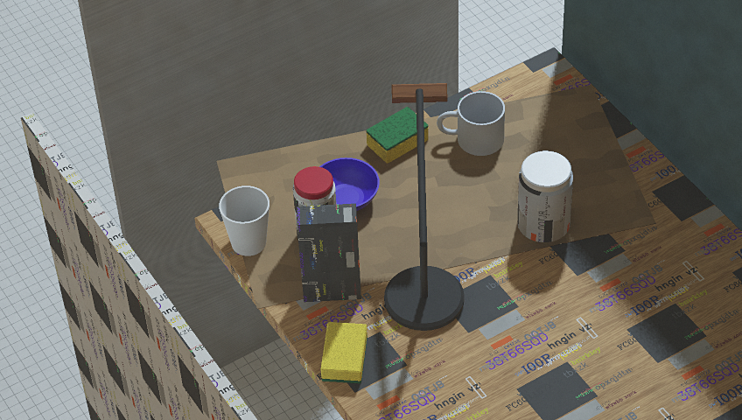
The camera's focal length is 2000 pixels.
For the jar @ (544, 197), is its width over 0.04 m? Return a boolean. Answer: True
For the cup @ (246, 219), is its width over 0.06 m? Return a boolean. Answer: True
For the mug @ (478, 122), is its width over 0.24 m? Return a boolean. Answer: False
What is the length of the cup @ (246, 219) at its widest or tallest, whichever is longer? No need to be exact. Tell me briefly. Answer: It comes to about 0.1 m.
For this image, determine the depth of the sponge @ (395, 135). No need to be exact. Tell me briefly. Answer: Estimated at 3.5 m.
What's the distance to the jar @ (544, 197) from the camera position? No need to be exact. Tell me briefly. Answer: About 3.3 m from the camera.
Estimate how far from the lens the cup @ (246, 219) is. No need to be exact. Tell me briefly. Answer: Estimated at 3.4 m.
